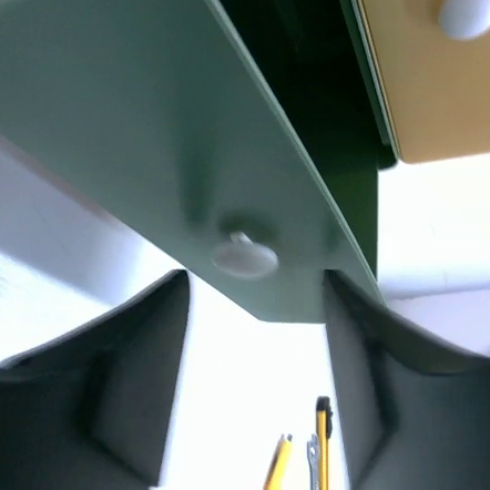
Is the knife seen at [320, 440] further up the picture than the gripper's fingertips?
No
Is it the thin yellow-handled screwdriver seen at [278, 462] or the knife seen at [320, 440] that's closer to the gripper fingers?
The thin yellow-handled screwdriver
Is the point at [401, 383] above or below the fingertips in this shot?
Below
